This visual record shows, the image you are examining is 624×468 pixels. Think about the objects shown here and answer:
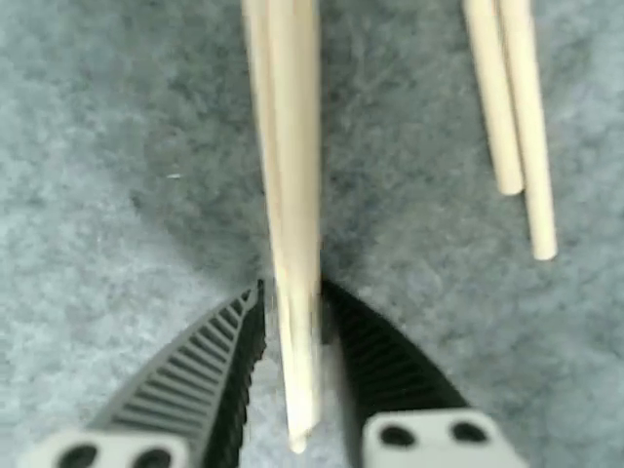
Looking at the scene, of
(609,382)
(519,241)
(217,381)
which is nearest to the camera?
(217,381)

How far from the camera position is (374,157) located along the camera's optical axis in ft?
0.34

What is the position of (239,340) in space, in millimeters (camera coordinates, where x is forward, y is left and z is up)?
(100, 16, -24)

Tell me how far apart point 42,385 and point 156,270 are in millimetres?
56

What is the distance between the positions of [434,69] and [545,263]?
0.06m

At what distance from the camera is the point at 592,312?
12.6cm

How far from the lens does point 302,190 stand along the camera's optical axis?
10.3 centimetres

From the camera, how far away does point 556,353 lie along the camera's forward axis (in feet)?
0.43

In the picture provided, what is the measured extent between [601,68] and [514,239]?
0.142ft

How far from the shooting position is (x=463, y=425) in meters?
0.07

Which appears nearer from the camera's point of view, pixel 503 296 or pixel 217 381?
pixel 217 381

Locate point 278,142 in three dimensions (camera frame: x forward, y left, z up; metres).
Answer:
(0.099, 0.007, 0.020)

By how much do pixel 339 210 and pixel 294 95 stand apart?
3.1cm

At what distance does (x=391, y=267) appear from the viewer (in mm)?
118

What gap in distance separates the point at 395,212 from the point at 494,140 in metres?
0.03

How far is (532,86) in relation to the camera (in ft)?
0.32

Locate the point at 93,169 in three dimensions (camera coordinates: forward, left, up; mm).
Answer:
(104, 51, 15)

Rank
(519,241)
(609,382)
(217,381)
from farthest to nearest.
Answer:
(609,382)
(519,241)
(217,381)

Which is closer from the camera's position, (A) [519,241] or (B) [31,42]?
(B) [31,42]

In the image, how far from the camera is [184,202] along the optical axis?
0.355 ft

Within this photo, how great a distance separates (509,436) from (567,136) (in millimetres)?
100

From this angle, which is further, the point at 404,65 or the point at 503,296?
the point at 503,296

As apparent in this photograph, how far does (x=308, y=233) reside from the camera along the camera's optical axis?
4.31 inches
